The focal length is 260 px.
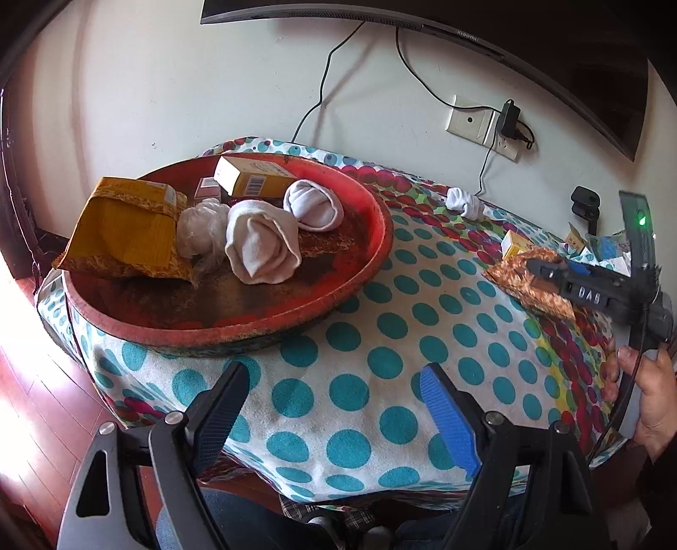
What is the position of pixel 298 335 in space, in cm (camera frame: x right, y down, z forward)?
(-2.4, 2.8, 17.1)

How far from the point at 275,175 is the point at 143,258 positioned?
6.78 inches

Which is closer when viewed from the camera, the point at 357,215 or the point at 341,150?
the point at 357,215

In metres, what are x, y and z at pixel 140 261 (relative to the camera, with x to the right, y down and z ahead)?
(-0.147, -0.024, 0.157)

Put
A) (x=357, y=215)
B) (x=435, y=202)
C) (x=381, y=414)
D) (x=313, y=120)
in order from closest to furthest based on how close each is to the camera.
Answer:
(x=381, y=414) → (x=357, y=215) → (x=435, y=202) → (x=313, y=120)

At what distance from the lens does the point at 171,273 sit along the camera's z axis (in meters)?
0.170

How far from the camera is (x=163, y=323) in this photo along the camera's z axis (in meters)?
0.155

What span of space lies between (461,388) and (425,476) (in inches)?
2.68

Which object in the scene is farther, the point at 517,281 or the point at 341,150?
the point at 341,150

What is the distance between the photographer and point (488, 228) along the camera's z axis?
36.8 cm

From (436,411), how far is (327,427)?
64mm

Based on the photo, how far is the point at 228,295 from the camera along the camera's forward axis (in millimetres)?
184

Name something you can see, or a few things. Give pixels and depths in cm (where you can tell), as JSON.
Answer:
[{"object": "round red basin", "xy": [364, 270], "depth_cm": 16.8}, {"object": "monitor", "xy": [464, 26]}, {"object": "clear plastic bag", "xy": [199, 229]}, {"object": "dotted cloth", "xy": [381, 360], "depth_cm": 16.8}, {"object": "yellow box", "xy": [254, 176], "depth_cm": 24.8}, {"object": "yellow packet", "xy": [122, 224], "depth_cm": 14.9}]

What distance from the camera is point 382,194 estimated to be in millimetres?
370

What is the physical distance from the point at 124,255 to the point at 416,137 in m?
0.521

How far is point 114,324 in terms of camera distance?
104 mm

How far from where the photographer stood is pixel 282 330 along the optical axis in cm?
12.9

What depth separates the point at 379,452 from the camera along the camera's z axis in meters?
0.124
